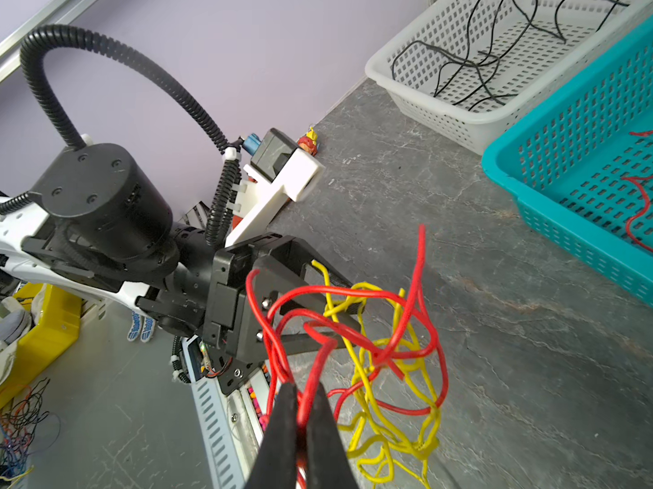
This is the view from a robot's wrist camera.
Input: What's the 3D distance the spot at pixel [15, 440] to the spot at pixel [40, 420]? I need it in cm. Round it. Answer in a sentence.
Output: The straight-line distance between the spot at pixel [15, 440] and the spot at pixel [40, 420] is 5 centimetres.
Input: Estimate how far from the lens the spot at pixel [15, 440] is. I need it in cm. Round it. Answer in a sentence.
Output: The spot at pixel [15, 440] appears at a camera distance of 52 centimetres.
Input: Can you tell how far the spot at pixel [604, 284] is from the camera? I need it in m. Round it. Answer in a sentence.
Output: Seen from the camera, the spot at pixel [604, 284] lies at a depth of 0.33 metres.
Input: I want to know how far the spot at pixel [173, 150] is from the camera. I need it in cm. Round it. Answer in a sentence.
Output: The distance from the camera to the spot at pixel [173, 150] is 59 centimetres.
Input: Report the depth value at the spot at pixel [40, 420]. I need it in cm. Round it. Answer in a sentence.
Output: Along the camera's viewing axis, the spot at pixel [40, 420] is 54 centimetres out.
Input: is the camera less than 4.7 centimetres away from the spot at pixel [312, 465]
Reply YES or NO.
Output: NO
